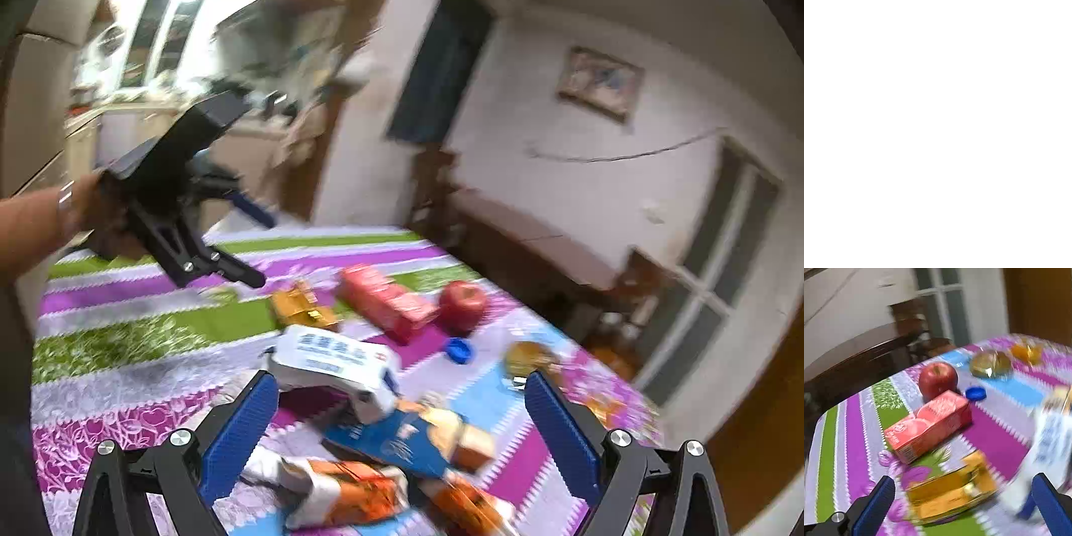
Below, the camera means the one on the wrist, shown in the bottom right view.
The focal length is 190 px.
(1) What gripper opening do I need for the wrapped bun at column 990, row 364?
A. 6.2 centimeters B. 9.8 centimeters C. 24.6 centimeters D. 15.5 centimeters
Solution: B.
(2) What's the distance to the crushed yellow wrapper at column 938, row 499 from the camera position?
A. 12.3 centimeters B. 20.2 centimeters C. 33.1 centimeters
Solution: B.
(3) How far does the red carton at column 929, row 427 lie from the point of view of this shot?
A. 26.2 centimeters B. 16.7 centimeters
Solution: A.
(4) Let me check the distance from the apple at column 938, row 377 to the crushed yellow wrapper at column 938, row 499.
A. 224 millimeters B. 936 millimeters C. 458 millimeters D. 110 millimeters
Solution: A.
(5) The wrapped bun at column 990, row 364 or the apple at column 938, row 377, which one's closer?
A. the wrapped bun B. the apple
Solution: B.
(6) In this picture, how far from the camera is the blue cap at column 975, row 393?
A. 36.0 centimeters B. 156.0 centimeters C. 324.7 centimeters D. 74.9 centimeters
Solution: A.
